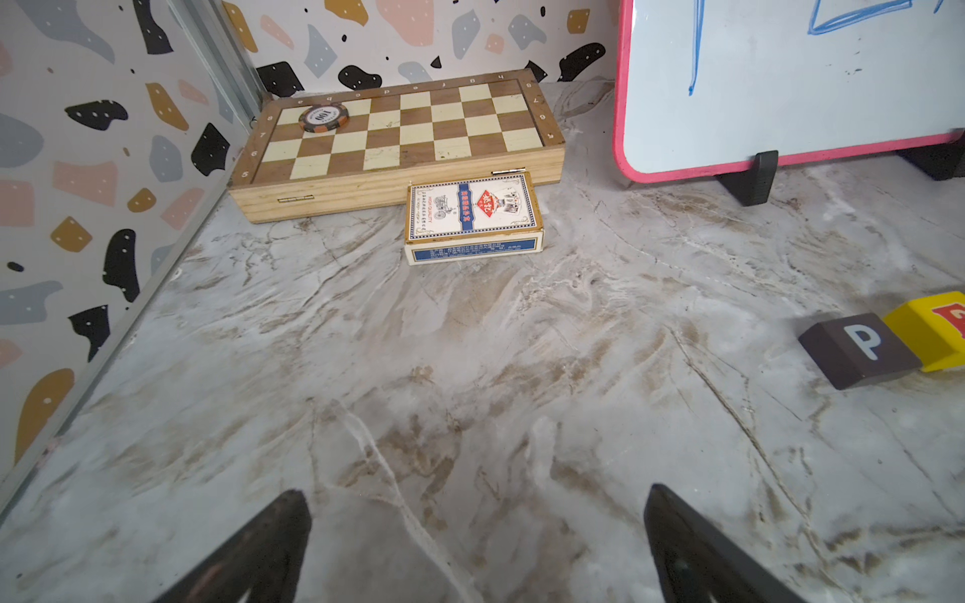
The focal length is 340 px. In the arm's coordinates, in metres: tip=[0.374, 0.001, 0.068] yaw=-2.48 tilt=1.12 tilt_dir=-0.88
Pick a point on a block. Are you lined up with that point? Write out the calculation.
Block: at (859, 355)
Spot straight below the gripper: (486, 533)
Gap right in the picture ≈ 0.176 m
Gap up in the picture ≈ 0.063 m
Picture right, in the arm's axes = (cos(yaw), sin(yaw)) = (cos(-2.48), sin(-2.48)) = (-0.789, -0.614)
Picture up, in the arm's axes = (-sin(yaw), cos(yaw)) = (0.614, -0.789)
Move = gap right × picture right + gap up × picture up = 0.176 × (-0.789, -0.614) + 0.063 × (0.614, -0.789) = (-0.100, -0.158) m
New position = tip + move = (0.374, 0.001) + (-0.100, -0.158) = (0.274, -0.157) m
Length of the move = √((-0.100)² + (-0.158)²) = 0.187 m
Lined up (within 0.02 m)? 0.187 ≥ 0.02, so no
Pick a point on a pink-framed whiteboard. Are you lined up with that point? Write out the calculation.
Pink-framed whiteboard: at (668, 72)
Spot straight below the gripper: (486, 533)
Gap right in the picture ≈ 0.116 m
Gap up in the picture ≈ 0.213 m
Picture right, in the arm's axes = (cos(yaw), sin(yaw)) = (cos(-2.48), sin(-2.48)) = (-0.789, -0.614)
Picture up, in the arm's axes = (-sin(yaw), cos(yaw)) = (0.614, -0.789)
Move = gap right × picture right + gap up × picture up = 0.116 × (-0.789, -0.614) + 0.213 × (0.614, -0.789) = (0.039, -0.239) m
New position = tip + move = (0.374, 0.001) + (0.039, -0.239) = (0.413, -0.238) m
Length of the move = √(0.039² + (-0.239)²) = 0.242 m
Lined up (within 0.02 m)? 0.242 ≥ 0.02, so no
